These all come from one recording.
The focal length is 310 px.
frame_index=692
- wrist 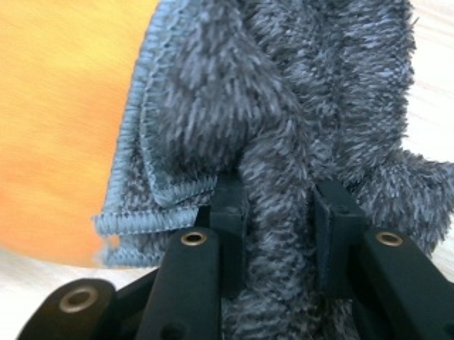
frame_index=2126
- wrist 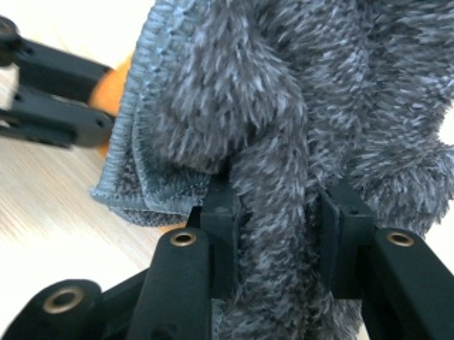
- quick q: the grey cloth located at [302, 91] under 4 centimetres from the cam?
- No
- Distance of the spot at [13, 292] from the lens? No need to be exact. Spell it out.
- Eighteen centimetres
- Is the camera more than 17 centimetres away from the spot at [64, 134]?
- No
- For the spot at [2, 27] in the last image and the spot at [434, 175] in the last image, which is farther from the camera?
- The spot at [2, 27] in the last image
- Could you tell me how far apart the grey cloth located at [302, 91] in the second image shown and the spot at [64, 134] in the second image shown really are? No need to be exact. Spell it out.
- Ten centimetres
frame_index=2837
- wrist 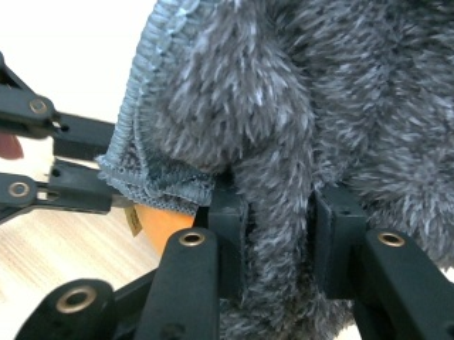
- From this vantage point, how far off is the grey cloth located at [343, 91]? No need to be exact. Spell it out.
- Seven centimetres
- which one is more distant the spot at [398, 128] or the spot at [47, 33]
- The spot at [47, 33]
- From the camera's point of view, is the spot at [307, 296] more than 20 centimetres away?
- No
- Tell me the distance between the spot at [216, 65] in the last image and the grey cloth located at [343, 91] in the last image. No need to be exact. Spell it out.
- Three centimetres
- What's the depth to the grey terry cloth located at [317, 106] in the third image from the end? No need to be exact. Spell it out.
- Nine centimetres
